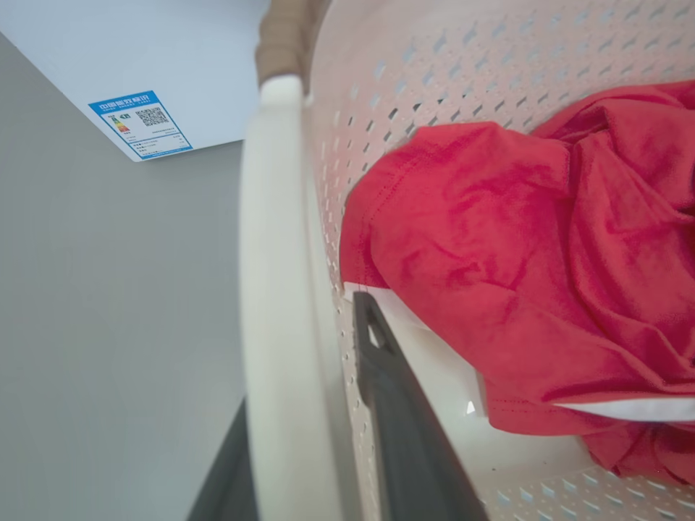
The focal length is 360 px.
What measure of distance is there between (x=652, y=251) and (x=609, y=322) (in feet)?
0.142

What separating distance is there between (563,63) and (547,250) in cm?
9.9

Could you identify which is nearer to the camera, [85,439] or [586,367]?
[586,367]

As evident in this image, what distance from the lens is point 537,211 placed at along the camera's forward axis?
0.206m

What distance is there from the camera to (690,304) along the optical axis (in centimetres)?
17.2

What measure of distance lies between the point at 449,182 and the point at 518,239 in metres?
0.051

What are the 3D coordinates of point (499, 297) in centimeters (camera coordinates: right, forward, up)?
(7.7, 18.3, -1.9)

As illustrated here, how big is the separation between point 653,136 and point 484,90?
9.6 cm

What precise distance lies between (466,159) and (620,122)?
3.37 inches

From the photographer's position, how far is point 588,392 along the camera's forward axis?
0.581 feet

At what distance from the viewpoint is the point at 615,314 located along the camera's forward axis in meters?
0.182

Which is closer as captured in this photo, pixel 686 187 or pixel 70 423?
pixel 686 187

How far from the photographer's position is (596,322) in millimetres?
188

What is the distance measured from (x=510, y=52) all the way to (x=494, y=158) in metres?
0.054

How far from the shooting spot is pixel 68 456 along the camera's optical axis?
376mm

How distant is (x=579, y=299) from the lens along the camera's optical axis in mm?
194

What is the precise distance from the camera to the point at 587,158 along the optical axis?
0.195m

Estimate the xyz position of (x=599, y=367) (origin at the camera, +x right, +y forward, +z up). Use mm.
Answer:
(124, 175, -53)

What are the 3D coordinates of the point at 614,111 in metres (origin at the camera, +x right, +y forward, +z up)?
(0.148, 0.191, 0.083)

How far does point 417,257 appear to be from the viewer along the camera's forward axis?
0.616 ft
